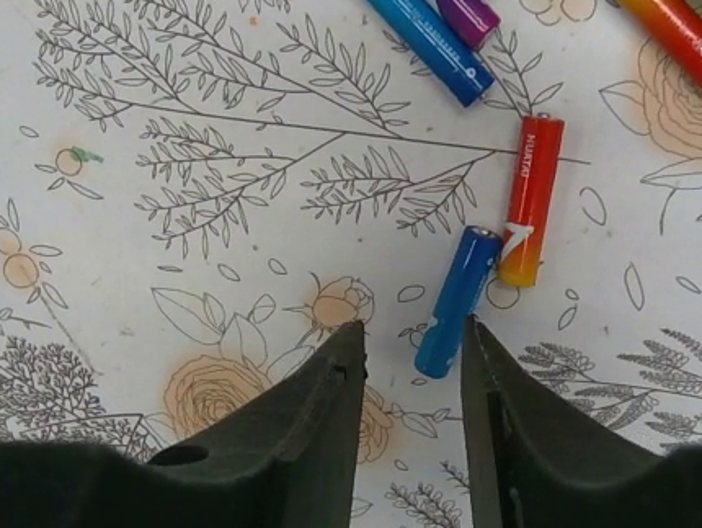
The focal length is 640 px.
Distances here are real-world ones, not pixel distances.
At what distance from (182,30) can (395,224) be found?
0.08 metres

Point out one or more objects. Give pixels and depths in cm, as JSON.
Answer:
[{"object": "blue battery", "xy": [456, 301], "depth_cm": 16.8}]

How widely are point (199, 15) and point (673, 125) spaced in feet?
0.41

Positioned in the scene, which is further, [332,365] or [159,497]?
[332,365]

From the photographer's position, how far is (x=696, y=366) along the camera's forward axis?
0.538ft

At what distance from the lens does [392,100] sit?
165 millimetres

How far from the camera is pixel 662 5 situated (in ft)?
0.44

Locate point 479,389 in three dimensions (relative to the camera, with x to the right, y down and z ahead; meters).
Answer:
(0.021, 0.021, 0.104)

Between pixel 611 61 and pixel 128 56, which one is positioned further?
pixel 128 56

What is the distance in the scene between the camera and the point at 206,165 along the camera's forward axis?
7.28 inches

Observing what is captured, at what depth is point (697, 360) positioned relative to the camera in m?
0.16

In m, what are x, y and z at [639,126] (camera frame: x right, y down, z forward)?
(0.071, -0.034, 0.151)

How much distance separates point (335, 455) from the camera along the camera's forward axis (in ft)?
0.32

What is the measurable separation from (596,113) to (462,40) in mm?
38

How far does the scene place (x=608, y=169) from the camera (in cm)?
15.6

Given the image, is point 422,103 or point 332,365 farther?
point 422,103

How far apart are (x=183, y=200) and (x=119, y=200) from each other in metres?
0.02

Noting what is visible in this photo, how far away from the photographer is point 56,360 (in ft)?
0.72
